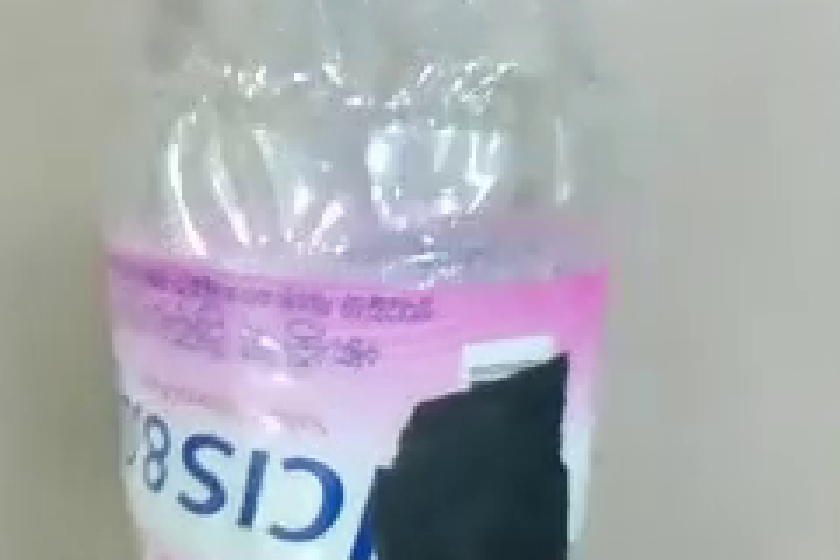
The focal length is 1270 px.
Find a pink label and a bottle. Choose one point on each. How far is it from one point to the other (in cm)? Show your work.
Pink label: at (271, 390), depth: about 10.8 cm
Bottle: at (355, 243), depth: about 10.5 cm
Gap in the image plane: about 1.4 cm
Depth gap = 10.8 - 10.5 = 0.3 cm
Straight-line distance = sqrt(gap in the image plane^2 + depth gap^2) = sqrt(1.4^2 + 0.3^2) = 1.4 cm
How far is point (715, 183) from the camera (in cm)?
15.5
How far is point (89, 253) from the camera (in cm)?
15.8
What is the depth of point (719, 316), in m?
0.159
